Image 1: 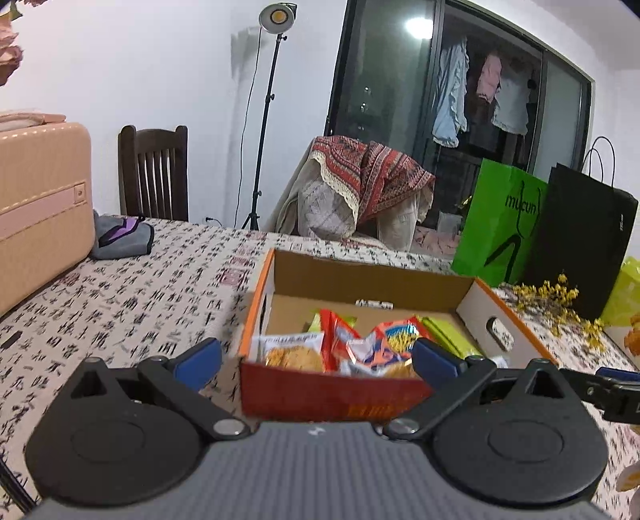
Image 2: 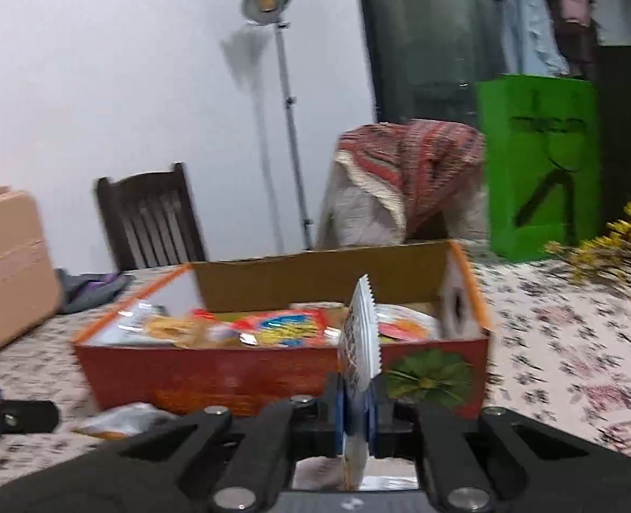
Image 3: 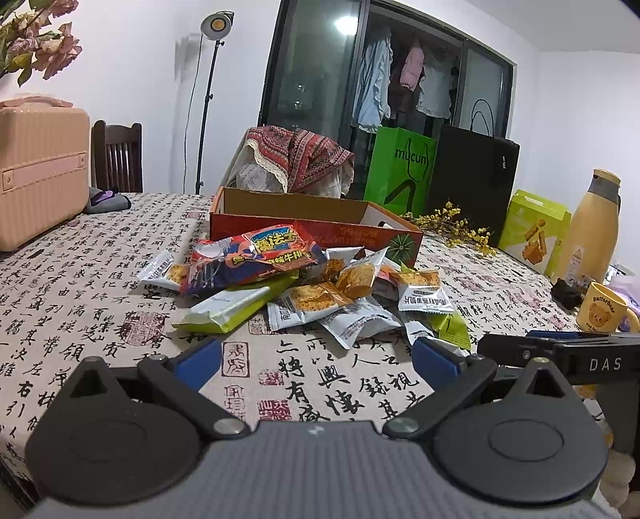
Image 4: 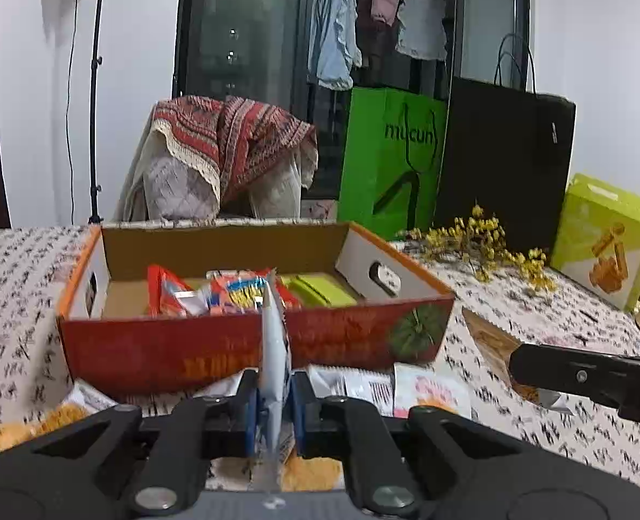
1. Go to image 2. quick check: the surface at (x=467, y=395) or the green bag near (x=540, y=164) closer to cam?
the surface at (x=467, y=395)
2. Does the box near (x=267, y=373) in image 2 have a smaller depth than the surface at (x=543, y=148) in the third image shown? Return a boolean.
true
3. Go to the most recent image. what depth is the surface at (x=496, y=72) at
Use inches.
~95.2 in
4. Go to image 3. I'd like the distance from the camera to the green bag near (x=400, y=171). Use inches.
~30.7 in
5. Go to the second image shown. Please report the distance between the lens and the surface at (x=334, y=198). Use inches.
~50.1 in
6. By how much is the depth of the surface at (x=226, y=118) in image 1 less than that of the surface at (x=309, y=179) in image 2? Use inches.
12.0 in
